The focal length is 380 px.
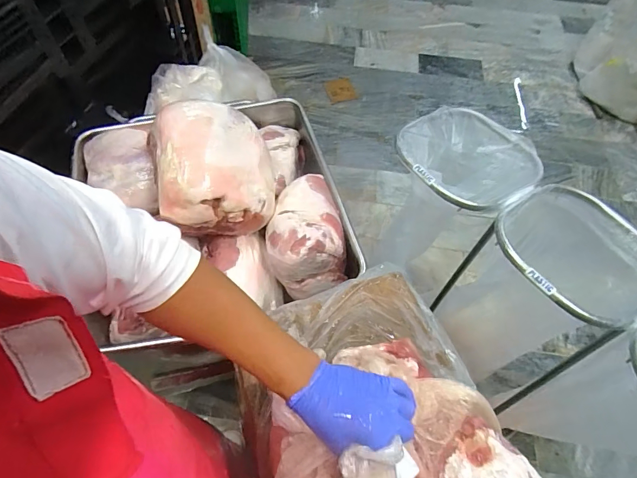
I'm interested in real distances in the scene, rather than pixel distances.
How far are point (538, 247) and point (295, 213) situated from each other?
0.626 m

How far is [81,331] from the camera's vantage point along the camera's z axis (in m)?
0.171

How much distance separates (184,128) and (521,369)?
4.378 feet

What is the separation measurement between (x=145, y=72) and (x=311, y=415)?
136.1 cm

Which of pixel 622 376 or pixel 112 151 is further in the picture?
pixel 112 151

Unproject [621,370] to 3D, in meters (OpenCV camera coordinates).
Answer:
(0.572, 0.249, 0.741)

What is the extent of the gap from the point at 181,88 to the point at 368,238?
927 millimetres

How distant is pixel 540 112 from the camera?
1.993 m

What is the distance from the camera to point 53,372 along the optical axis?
17.4 centimetres

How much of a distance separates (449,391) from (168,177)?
2.194 ft

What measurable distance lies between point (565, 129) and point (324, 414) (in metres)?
2.032

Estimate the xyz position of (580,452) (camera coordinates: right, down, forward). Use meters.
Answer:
(0.844, 0.687, 1.263)

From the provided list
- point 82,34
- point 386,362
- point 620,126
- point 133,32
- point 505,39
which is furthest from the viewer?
point 505,39

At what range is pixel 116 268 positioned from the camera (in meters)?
0.332

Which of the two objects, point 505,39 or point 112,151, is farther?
point 505,39

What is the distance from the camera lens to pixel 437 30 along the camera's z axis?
2231mm

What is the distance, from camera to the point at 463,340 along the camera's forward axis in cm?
105.6

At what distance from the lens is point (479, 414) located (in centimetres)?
49.6

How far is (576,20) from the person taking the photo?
212.0 centimetres

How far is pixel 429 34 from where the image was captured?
7.418 ft

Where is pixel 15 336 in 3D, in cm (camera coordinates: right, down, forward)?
(-12.6, 4.0, 15.7)

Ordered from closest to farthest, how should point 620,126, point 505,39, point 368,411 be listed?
point 368,411 → point 620,126 → point 505,39

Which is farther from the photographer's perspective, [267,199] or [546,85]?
[546,85]
